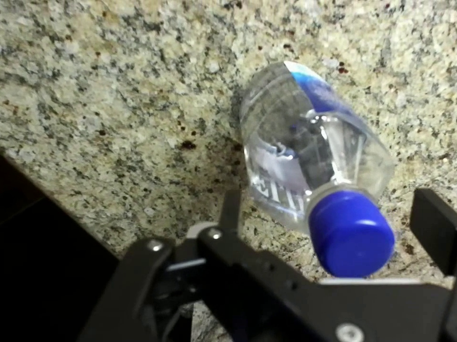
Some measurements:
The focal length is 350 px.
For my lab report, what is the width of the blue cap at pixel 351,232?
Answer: ~2.6 cm.
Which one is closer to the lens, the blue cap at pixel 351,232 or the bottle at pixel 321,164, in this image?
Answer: The blue cap.
